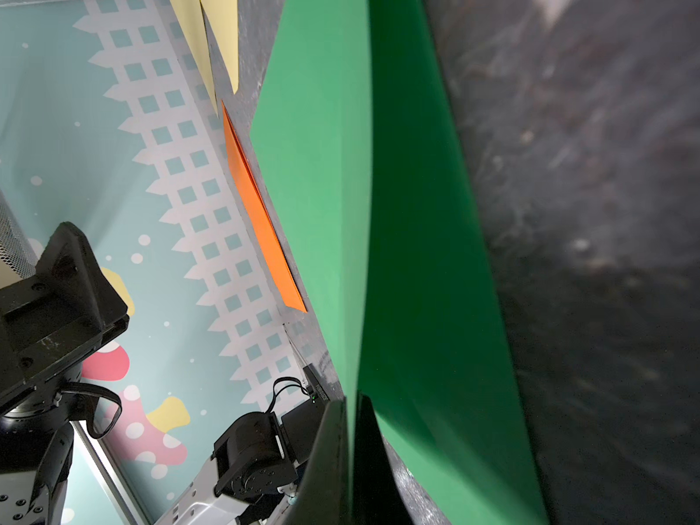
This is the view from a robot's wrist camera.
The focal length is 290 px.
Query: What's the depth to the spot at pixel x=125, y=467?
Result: I'd estimate 612 mm.
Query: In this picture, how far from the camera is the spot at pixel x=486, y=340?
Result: It's about 65 mm away.
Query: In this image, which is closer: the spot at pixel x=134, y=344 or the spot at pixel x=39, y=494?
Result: The spot at pixel x=39, y=494.
